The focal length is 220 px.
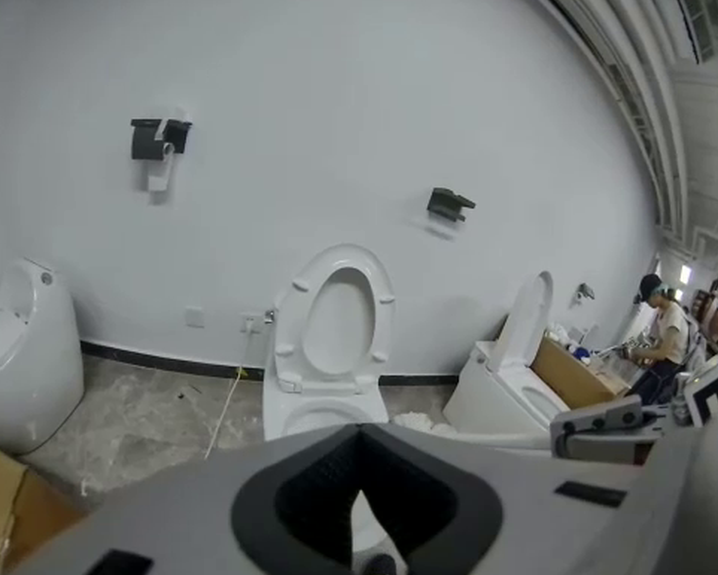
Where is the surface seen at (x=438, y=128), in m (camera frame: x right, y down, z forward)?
(0.317, -0.642, 0.791)

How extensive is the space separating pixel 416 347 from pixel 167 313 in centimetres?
127.0

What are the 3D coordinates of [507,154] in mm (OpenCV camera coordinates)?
(702, -654, 898)

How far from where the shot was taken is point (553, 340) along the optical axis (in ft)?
3.43

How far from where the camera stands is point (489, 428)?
2.860 feet

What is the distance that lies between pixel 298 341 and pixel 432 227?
0.74m

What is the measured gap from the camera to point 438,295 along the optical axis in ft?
3.66

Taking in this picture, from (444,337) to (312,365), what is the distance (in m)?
0.92

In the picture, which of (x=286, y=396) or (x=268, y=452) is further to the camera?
(x=286, y=396)

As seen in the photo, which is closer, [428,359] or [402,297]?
[402,297]

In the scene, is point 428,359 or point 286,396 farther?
point 428,359

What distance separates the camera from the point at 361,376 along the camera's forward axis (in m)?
0.68

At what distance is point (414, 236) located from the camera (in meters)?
0.95

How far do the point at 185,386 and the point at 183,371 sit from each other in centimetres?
9.1

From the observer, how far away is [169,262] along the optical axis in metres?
0.72

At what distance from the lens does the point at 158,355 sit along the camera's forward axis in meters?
0.84

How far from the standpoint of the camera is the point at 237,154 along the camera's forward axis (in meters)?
0.66

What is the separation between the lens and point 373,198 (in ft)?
2.78

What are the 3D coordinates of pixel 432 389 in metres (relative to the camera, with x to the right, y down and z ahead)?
(0.497, 0.671, 1.358)

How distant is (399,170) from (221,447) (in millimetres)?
1290

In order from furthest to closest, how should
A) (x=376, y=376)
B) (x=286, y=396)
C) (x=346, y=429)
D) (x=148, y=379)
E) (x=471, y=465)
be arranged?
(x=148, y=379) > (x=376, y=376) > (x=286, y=396) > (x=346, y=429) > (x=471, y=465)

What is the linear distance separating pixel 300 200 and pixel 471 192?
74.1 cm

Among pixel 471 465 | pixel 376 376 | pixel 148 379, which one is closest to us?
pixel 471 465
